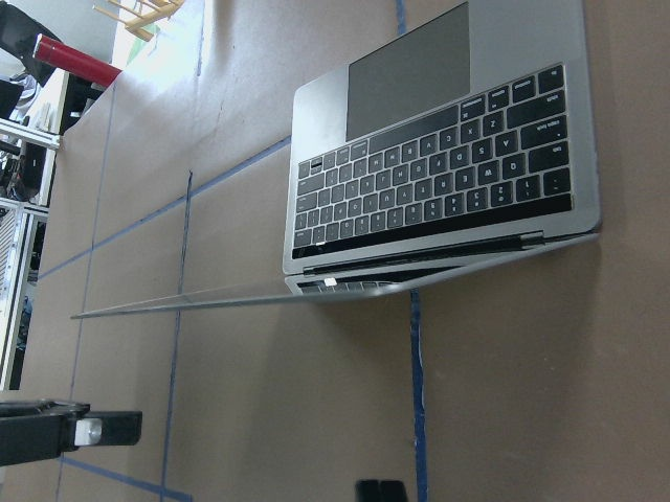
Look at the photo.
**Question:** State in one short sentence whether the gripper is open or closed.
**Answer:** The gripper is open.

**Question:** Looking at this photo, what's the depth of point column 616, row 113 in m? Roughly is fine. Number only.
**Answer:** 0.30

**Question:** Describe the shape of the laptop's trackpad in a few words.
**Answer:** A flat rectangle

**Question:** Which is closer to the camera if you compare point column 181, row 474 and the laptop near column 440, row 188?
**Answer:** laptop near column 440, row 188

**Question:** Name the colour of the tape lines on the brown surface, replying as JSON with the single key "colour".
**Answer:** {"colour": "blue"}

